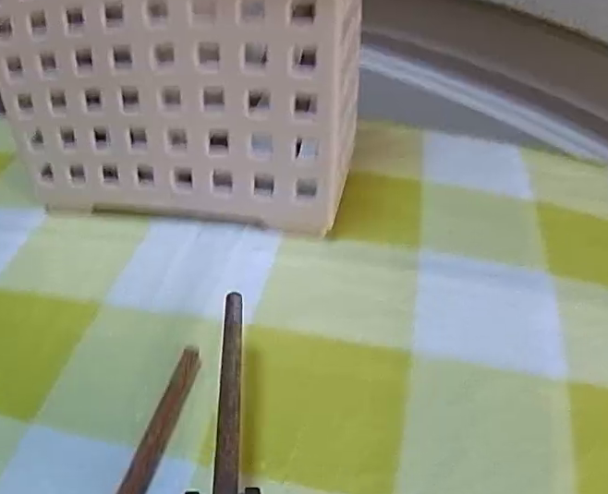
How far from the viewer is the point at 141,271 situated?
0.217 meters

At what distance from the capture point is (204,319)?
0.645ft

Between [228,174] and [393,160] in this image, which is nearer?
[228,174]

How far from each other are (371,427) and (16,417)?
0.368ft

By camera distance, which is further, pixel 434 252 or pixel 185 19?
pixel 434 252

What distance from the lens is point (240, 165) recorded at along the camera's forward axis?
0.219m

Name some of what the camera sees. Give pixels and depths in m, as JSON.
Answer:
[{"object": "basket", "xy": [169, 68], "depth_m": 0.198}]

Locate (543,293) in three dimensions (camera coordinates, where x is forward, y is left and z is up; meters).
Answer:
(0.214, -0.096, -0.014)

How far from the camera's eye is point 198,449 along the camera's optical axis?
153mm

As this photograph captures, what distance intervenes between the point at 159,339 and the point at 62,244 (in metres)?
0.079

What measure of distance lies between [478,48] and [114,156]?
355mm

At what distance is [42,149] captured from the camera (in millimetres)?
230

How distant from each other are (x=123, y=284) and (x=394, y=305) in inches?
4.00

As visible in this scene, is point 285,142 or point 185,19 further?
point 285,142

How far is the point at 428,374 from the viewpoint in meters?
0.179

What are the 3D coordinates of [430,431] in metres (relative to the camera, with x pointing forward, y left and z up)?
(0.161, -0.039, -0.053)

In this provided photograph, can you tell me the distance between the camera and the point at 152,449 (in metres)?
0.150

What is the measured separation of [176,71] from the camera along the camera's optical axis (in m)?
0.198
